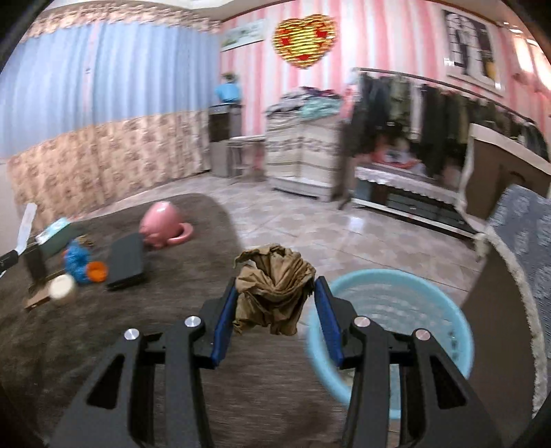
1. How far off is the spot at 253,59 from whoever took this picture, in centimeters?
220.2 cm or so.
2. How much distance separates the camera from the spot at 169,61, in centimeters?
184.7 cm.
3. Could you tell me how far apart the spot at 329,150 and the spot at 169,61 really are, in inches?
Around 92.5 in.
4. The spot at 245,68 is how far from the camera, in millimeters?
It's roughly 2320 mm from the lens.
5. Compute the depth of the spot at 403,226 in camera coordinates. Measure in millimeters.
It's about 1611 mm away.
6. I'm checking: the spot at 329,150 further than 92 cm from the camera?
yep
